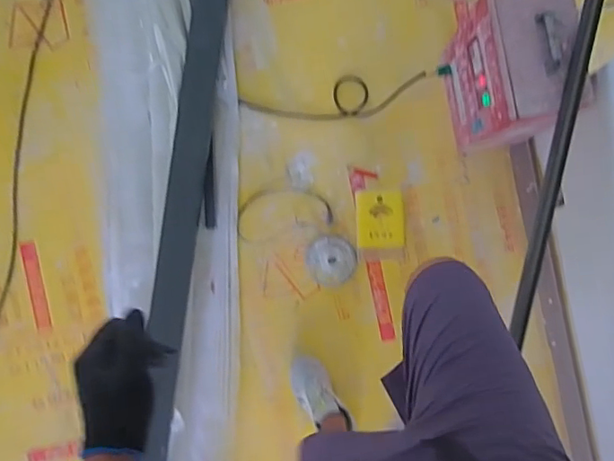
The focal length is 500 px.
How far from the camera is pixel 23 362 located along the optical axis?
1.48 meters

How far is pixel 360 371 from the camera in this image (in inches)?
56.80

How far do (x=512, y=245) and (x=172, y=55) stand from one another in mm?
1096

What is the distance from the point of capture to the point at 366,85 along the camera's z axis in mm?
1461

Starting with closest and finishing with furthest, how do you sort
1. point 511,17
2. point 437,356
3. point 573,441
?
point 437,356 < point 511,17 < point 573,441

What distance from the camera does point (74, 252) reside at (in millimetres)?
1463

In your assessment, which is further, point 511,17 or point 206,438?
point 206,438

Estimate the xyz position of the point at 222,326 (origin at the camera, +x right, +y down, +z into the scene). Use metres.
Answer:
(-0.242, 0.279, 1.449)

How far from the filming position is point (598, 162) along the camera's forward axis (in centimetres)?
114.4

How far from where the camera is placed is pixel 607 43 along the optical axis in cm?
134.5

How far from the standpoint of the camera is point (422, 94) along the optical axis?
1.44 m

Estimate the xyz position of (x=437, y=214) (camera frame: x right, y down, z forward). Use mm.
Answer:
(389, -46, 1477)

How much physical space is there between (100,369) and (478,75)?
1.10 m

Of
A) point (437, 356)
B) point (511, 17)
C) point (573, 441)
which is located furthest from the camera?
point (573, 441)

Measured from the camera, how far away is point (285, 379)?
145.7cm

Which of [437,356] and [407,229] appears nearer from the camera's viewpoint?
[437,356]

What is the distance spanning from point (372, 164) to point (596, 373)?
0.84m

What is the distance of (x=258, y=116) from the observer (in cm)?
148.1

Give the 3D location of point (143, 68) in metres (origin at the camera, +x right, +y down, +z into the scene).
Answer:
(-0.452, -0.445, 1.454)

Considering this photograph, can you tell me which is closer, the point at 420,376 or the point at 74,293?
the point at 420,376

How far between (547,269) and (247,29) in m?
1.11

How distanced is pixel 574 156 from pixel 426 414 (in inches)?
34.36

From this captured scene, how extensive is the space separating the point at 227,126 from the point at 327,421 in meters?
0.87
